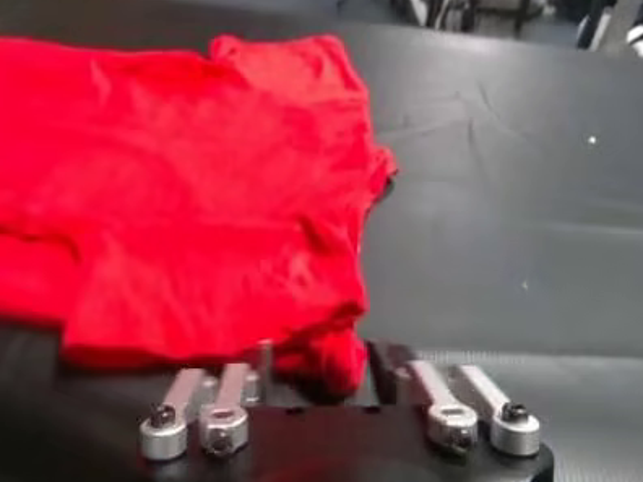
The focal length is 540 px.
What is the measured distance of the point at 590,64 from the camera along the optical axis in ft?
2.039

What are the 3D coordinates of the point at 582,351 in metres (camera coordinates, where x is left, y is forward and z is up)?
(-0.142, 0.300, -0.060)

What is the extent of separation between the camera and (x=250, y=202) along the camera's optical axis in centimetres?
34.8

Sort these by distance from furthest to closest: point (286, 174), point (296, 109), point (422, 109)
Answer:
point (422, 109) > point (296, 109) > point (286, 174)

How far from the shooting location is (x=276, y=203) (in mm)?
348

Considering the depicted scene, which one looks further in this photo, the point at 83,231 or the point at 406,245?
the point at 406,245

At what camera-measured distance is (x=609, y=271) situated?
35.1 cm

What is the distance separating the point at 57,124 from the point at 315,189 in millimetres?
214

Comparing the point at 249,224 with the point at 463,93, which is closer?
the point at 249,224

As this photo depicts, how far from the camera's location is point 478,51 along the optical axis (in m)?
0.625

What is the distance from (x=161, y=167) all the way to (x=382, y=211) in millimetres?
158

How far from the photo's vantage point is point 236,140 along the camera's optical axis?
40.7cm

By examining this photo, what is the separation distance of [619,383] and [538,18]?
11.842 feet

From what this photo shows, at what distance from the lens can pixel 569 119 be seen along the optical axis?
512 millimetres

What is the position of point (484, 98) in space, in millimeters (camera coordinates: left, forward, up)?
(-161, 533, 142)

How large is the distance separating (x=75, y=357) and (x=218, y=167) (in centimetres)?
16.9

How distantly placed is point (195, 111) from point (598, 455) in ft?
1.183

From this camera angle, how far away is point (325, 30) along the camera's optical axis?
647 mm

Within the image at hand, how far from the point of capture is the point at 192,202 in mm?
342

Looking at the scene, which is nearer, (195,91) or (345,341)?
(345,341)

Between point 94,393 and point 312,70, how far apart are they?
376mm

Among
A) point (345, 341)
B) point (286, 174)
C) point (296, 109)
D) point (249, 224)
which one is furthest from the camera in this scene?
point (296, 109)

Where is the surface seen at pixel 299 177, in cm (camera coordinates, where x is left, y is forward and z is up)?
(1.6, 37.3, 4.4)
